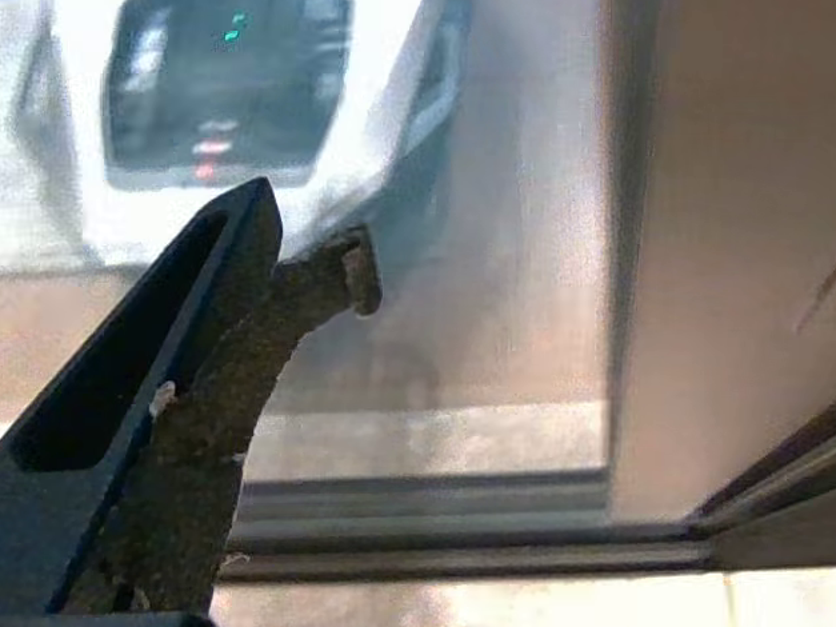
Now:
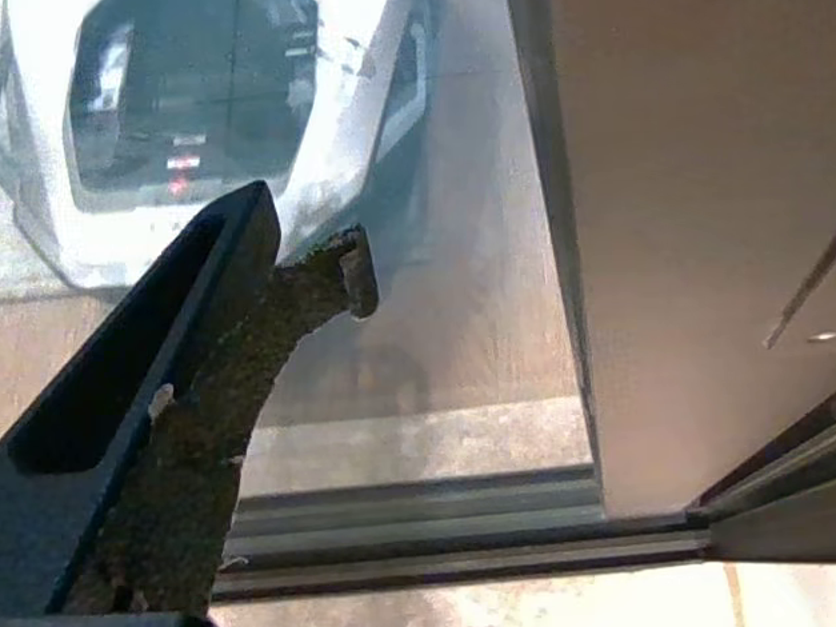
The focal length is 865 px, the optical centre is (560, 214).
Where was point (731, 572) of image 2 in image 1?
[728, 582]
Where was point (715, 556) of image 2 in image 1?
[715, 567]
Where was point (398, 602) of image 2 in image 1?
[395, 594]
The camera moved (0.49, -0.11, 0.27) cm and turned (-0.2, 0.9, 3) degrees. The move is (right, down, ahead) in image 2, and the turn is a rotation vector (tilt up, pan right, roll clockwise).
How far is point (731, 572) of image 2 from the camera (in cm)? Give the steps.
Match in image 1: (728, 582)
Lens distortion: small
Without the rotation = (728, 582) rotated by (0.2, -0.9, -3) degrees = (733, 568)
Parallax in y = 568 - 572 = -4 px, too small to triangulate
Estimated depth ~ 110.0 cm
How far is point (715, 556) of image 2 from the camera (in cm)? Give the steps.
Match in image 1: (715, 567)
Lens distortion: small
Without the rotation = (715, 567) rotated by (0.2, -0.9, -3) degrees = (719, 554)
Parallax in x = 719 - 715 = 4 px, too small to triangulate
Estimated depth ~ 109.4 cm
